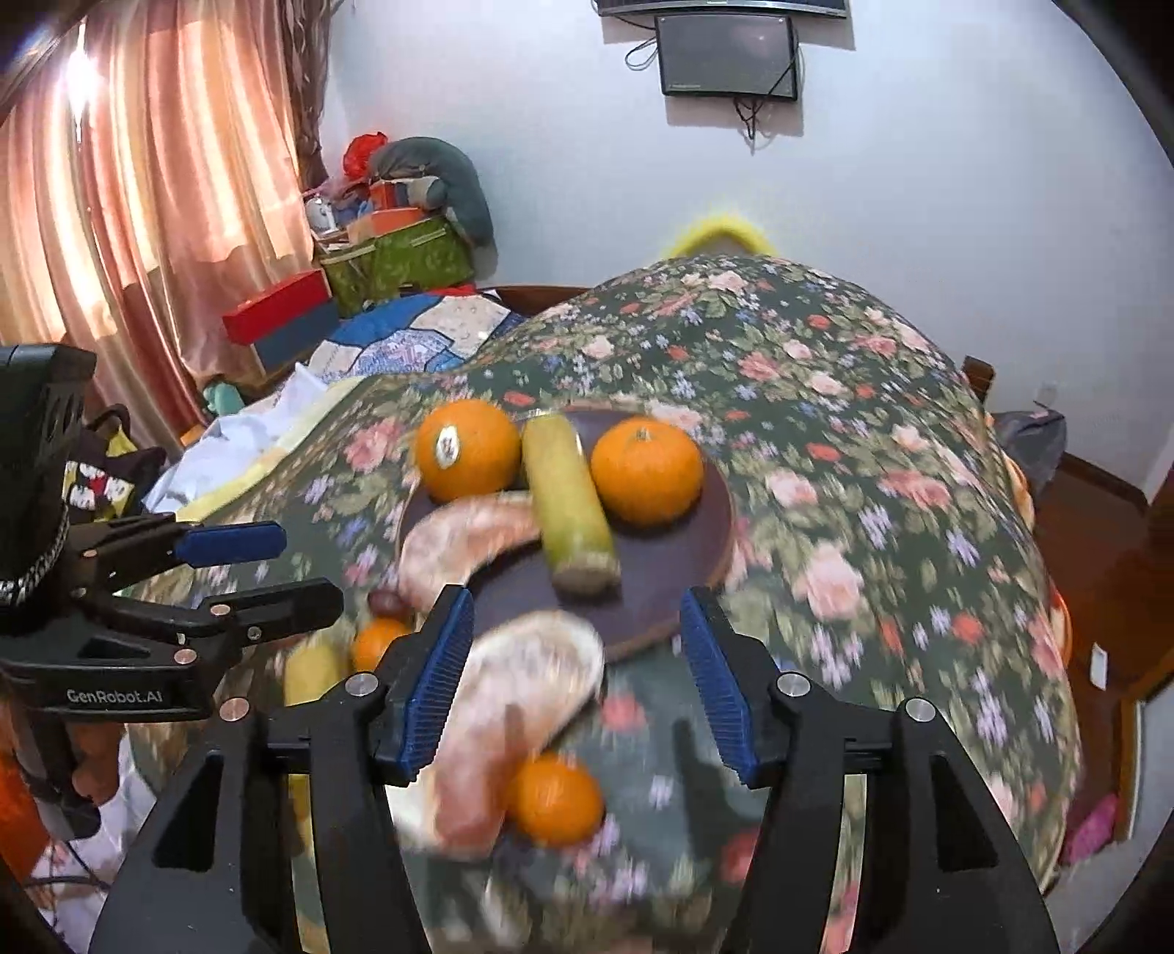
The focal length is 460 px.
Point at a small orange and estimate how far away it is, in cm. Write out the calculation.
Pixel: (467, 445)
Endpoints: (415, 458), (519, 437)
Size in pixels = √((519 − 415)² + (458 − 437)²) = 106 px
Physical size ≈ 6.3 cm
Depth = focal length × physical size / size in pixels = 460 × 6.3 / 106 = 27.3 cm
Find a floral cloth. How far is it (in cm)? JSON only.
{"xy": [886, 571], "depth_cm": 21.3}
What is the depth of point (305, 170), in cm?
136.0
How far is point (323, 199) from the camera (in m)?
1.393
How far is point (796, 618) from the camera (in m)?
0.201
